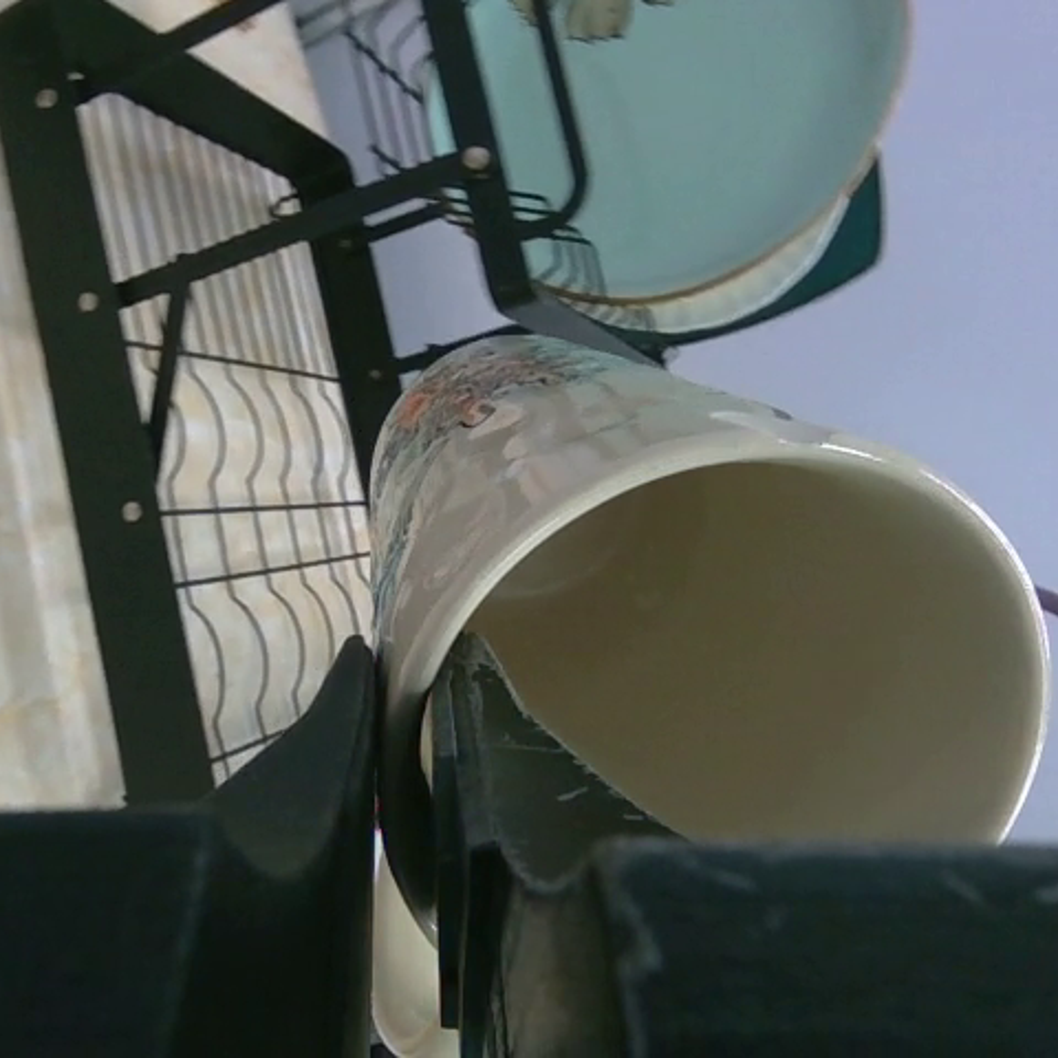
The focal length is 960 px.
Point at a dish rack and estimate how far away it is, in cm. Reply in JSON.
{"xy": [272, 375], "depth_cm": 62.1}
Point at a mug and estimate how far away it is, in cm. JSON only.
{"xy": [746, 596], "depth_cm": 18.5}
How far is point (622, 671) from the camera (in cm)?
20.3
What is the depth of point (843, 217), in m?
0.490
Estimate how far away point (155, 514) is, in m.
0.411
